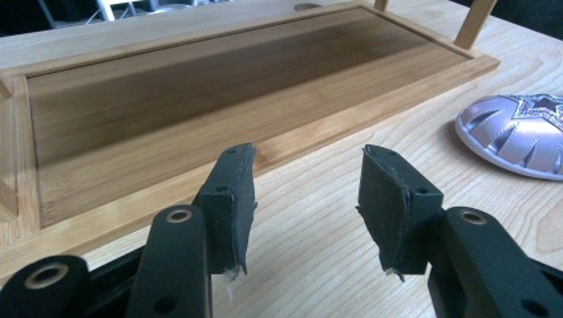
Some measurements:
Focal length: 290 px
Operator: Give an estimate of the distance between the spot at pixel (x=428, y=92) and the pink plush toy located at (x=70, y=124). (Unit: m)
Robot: I don't see the pink plush toy anywhere in the frame.
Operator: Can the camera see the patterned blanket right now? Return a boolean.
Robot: False
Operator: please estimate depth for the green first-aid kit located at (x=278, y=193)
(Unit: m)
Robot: The camera can't see the green first-aid kit from here.
